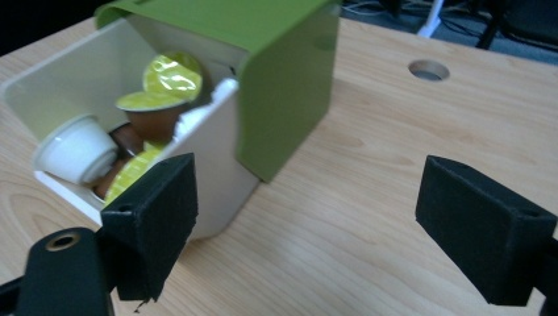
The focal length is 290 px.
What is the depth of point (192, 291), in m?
0.201
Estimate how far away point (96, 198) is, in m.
0.198
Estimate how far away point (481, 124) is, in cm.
29.8
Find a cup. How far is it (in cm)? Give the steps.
Location: (74, 154)
Opposite edges: (55, 129), (94, 181)
Apparent size = √((94 − 55)² + (181 − 129)²) = 65 px
Actual size ≈ 4.2 cm
Distance from the camera = focal length × actual size / apparent size = 290 × 4.2 / 65 = 18.7 cm
